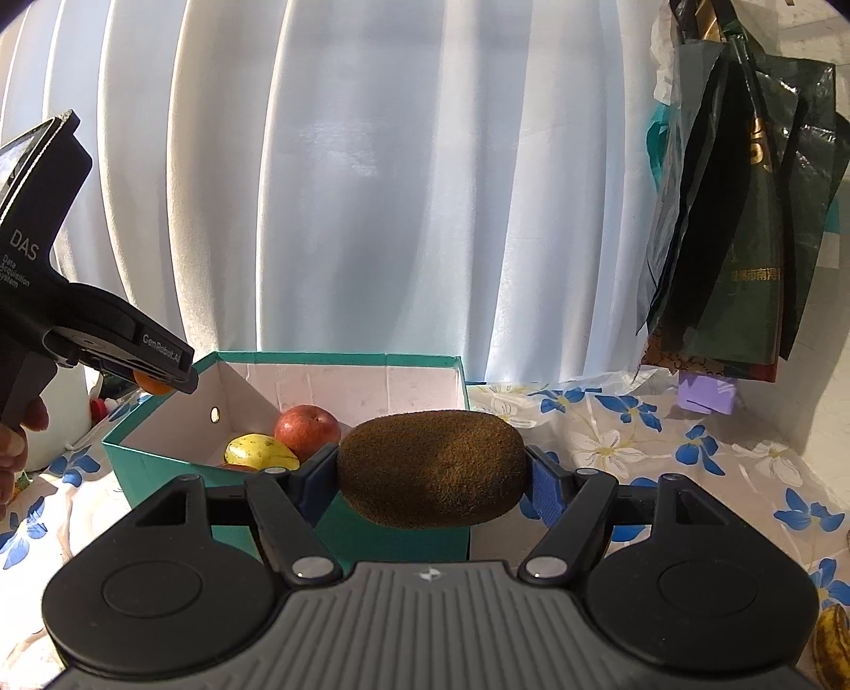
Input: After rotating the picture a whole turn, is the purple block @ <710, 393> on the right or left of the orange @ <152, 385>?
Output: right
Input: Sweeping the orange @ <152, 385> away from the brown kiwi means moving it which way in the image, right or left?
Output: left
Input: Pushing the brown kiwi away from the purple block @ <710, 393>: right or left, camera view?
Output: left
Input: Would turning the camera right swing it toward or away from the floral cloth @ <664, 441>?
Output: toward
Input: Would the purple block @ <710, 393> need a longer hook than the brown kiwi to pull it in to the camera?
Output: yes
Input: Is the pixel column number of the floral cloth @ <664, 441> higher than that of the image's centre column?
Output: yes
